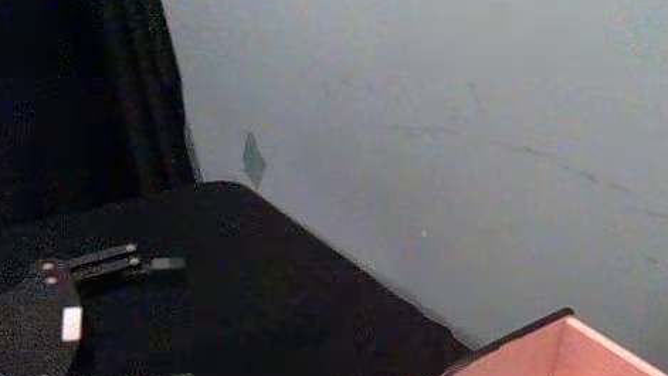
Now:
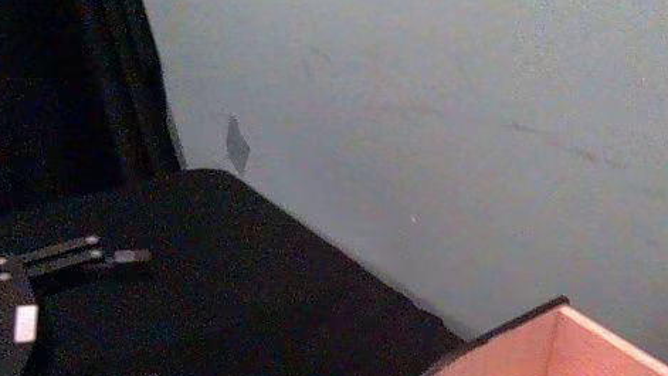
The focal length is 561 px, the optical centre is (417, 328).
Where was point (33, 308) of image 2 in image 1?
[78, 310]
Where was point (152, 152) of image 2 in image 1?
[169, 164]
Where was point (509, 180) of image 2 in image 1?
[518, 199]
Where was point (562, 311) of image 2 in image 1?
[567, 321]
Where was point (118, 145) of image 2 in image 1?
[137, 157]
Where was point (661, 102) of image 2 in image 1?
[660, 131]
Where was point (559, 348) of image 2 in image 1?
[564, 356]
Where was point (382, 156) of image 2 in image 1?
[396, 174]
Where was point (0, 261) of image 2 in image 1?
[48, 266]
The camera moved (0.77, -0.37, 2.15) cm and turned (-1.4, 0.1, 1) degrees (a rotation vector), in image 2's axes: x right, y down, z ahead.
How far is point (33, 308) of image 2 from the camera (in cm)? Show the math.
Same point in image 1: (78, 310)
Lens distortion: small
With the camera's turn undone = (78, 310) rotated by (1.4, -0.1, -1) degrees = (76, 302)
Shift in x = 76 - 33 = 43 px
Pixels from centre = 76 - 417 = -341 px
Depth = (focal length · move right - pixels from centre · move ahead) / shift = (561 · 0.77 - (-341) · 2.15) / 43 = (431.97 - (-733.15)) / 43 = 1165.12 / 43 = 27.1 cm
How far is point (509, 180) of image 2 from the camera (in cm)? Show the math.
Same point in image 1: (518, 199)
Lens distortion: small
With the camera's turn undone = (518, 199) rotated by (1.4, -0.1, -1) degrees = (515, 183)
Shift in x = 515 - 509 = 6 px, too small to triangulate
Depth by eye ≈ 36.9 cm
